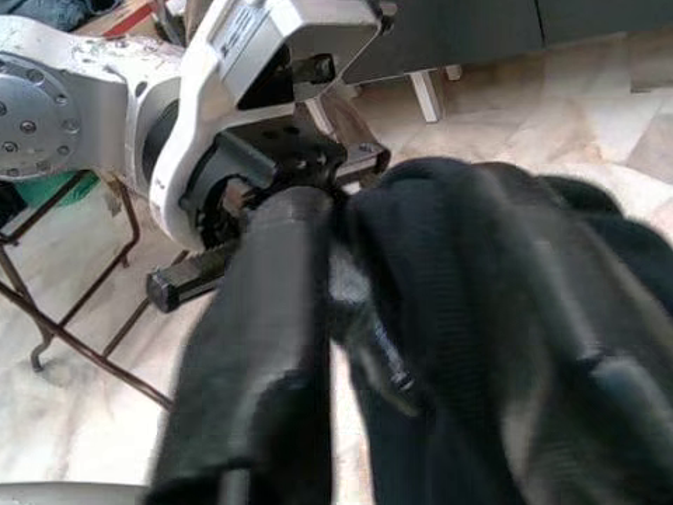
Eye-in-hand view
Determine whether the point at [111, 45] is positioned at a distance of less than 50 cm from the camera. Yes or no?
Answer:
Yes
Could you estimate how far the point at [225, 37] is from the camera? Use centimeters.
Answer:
15.4 cm
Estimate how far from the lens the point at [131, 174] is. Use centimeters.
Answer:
23.2 cm
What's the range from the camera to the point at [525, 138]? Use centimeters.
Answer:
134.6 cm
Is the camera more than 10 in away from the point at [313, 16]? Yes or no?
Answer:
No
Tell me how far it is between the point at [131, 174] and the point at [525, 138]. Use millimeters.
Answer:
1259 mm
